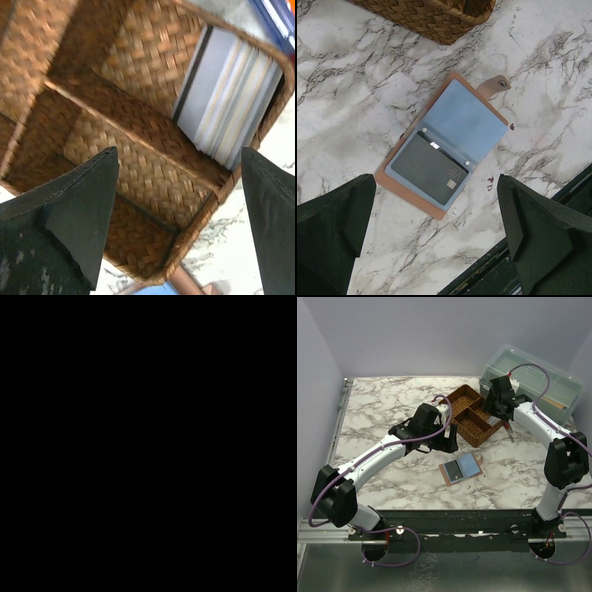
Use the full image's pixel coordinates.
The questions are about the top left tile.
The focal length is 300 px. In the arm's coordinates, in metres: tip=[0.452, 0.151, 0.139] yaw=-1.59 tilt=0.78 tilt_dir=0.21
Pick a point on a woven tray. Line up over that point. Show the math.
Woven tray: pixel (37, 16)
Going straight down, the gripper lands at: (205, 130)
Gap right in the image ~ -0.172 m
Gap up in the image ~ 0.105 m
Image right, in the arm's axes = (cos(yaw), sin(yaw)) = (cos(-1.59), sin(-1.59)) = (-0.019, -1.000)
Image up, in the arm's axes = (-sin(yaw), cos(yaw)) = (1.000, -0.019)
Move = gap right * image right + gap up * image up = -0.172 * (-0.019, -1.000) + 0.105 * (1.000, -0.019) = (0.108, 0.170) m
New position = tip + move = (0.452, 0.151) + (0.108, 0.170) = (0.560, 0.321) m
Distance to move = sqrt(0.108**2 + 0.170**2) = 0.201 m
Already lined up (within 0.02 m)? 0.201 >= 0.02, so no
